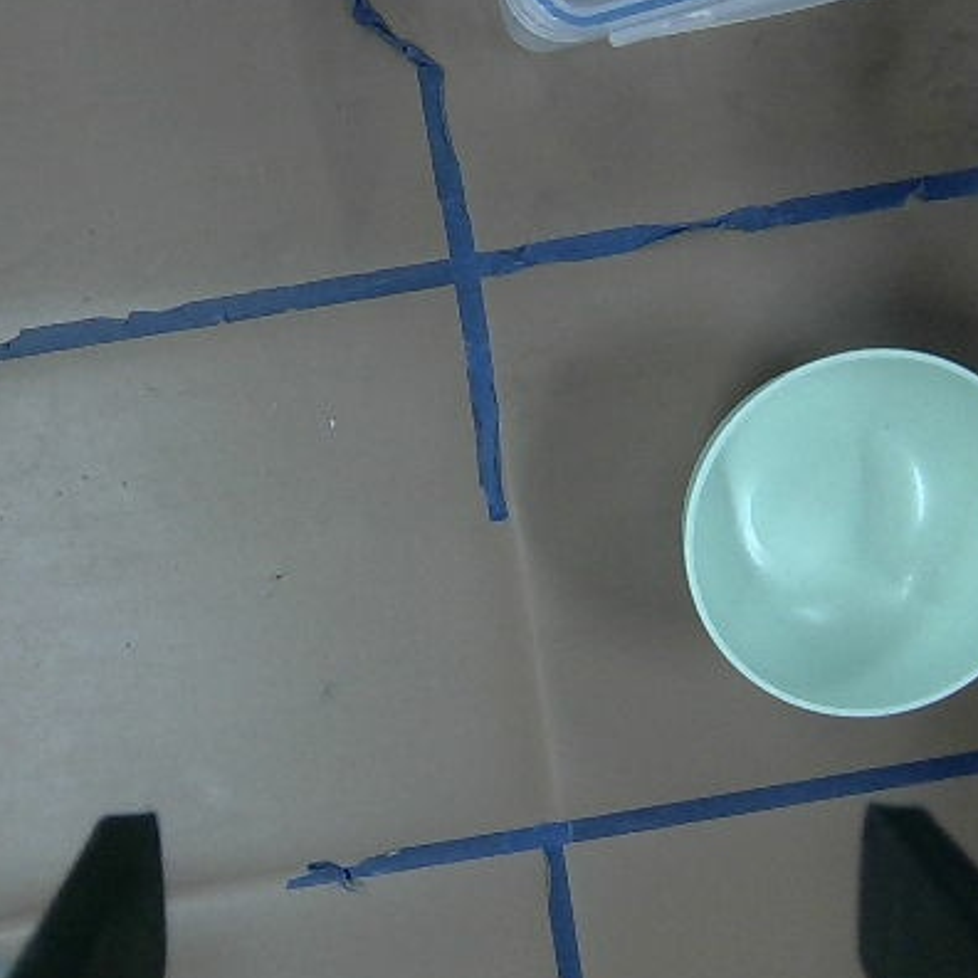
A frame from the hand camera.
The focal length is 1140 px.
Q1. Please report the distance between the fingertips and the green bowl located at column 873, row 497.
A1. The green bowl located at column 873, row 497 is 342 mm away.

